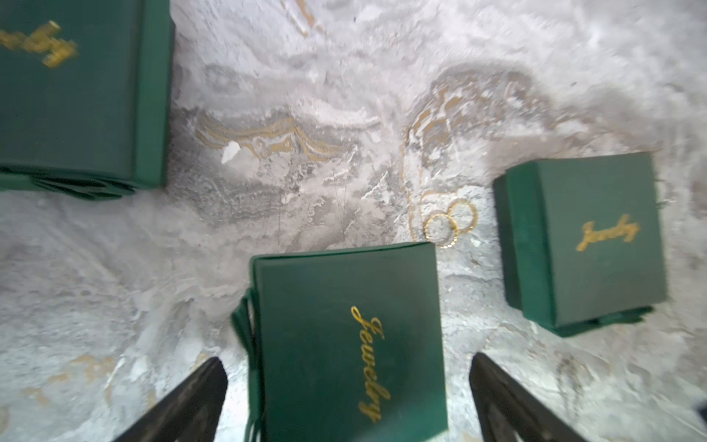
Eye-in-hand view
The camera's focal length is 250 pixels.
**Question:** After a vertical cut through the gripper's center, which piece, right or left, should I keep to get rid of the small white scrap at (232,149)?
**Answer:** Right

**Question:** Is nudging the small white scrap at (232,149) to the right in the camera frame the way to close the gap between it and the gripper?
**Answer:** Yes

